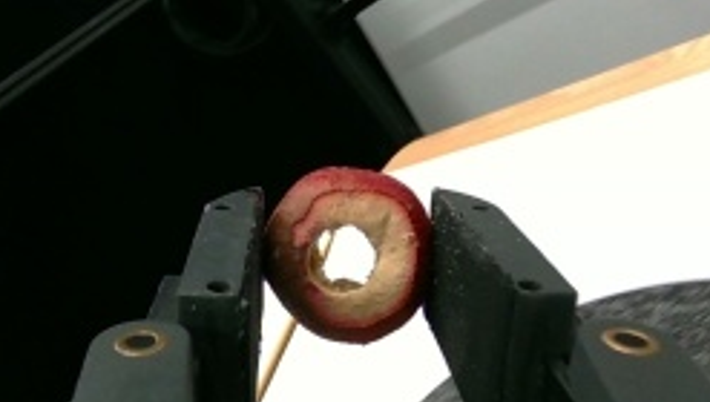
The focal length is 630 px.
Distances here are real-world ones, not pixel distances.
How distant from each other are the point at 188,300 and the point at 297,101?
1.520 m

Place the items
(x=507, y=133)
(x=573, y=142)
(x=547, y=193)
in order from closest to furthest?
(x=547, y=193) → (x=573, y=142) → (x=507, y=133)

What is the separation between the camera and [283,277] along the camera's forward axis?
102 mm

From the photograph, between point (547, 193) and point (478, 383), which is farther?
point (547, 193)

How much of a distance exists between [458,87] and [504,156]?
1.306m

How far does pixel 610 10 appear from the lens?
1407 millimetres

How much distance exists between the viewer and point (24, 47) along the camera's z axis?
3.862 ft

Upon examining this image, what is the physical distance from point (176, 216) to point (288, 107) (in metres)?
0.407

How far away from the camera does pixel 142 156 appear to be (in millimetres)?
1305

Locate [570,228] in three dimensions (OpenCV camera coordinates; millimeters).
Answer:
(110, 14, 334)

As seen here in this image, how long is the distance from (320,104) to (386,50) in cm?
30.0

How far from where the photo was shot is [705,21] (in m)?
1.328

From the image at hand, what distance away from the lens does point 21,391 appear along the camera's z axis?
3.596 feet

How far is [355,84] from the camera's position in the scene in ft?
4.965

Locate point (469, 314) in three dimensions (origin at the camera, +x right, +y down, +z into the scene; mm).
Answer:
(16, 16, 88)

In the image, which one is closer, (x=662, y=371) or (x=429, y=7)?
(x=662, y=371)

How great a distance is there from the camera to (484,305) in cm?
8.3
